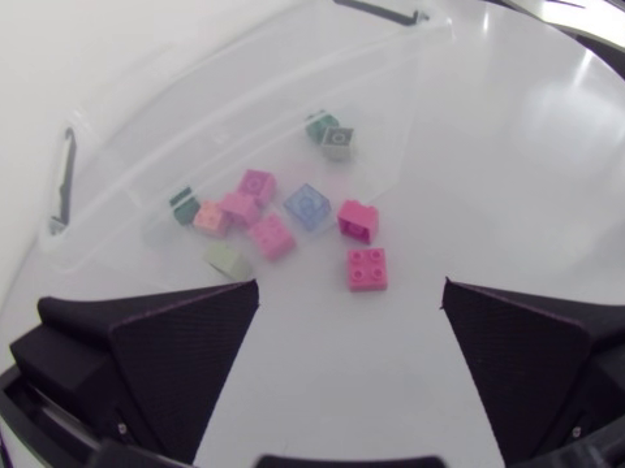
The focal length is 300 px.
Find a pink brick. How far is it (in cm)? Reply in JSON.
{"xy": [366, 259], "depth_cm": 24.3}
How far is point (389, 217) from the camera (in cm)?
28.5
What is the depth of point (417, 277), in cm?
25.0
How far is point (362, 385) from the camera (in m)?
0.205
